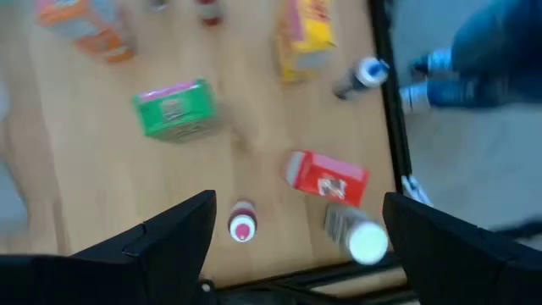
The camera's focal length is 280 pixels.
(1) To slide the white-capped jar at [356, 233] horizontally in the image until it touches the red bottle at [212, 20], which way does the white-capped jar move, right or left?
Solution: left
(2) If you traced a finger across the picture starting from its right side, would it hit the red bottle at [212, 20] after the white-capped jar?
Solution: yes
